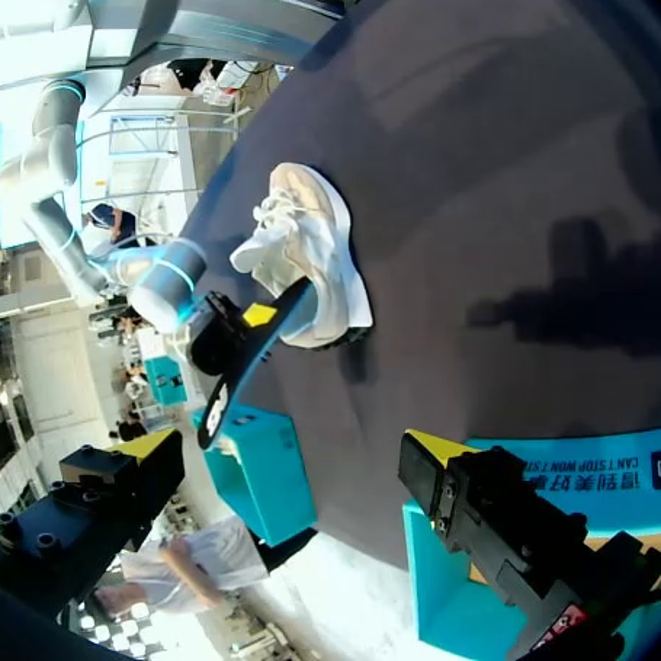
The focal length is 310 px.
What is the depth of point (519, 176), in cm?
21.5
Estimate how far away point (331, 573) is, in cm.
223.9
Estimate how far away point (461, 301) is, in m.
0.303
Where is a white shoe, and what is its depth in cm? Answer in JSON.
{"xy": [299, 240], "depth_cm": 37.9}
